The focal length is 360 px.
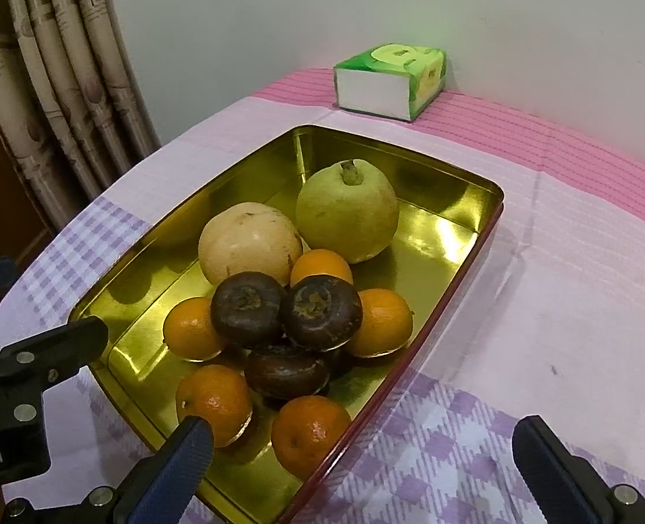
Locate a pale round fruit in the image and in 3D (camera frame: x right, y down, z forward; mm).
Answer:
(249,241), at (-40, -12, 196)

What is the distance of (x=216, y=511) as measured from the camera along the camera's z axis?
3.97 inches

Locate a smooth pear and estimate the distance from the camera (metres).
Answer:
(348,212), 0.195 metres

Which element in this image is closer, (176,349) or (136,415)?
(136,415)

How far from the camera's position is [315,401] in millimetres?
144

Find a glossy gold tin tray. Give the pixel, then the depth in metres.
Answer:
(458,201), 0.233 metres

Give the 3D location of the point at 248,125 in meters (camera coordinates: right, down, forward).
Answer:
(-0.091, -0.166, 0.405)

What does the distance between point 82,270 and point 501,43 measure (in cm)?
51.6

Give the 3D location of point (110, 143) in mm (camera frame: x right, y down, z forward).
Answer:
(-633, -371, 894)

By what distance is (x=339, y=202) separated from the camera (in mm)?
194

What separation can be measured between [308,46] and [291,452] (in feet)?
1.907

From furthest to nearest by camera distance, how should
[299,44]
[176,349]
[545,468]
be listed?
1. [299,44]
2. [176,349]
3. [545,468]

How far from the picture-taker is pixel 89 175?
2.851ft

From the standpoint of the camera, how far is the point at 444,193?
9.35 inches

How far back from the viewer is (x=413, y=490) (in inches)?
5.41

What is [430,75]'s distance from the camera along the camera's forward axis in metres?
0.369

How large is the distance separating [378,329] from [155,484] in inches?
4.86

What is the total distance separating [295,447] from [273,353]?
0.149ft

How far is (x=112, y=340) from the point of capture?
0.692ft

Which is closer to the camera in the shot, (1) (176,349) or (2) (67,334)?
(2) (67,334)
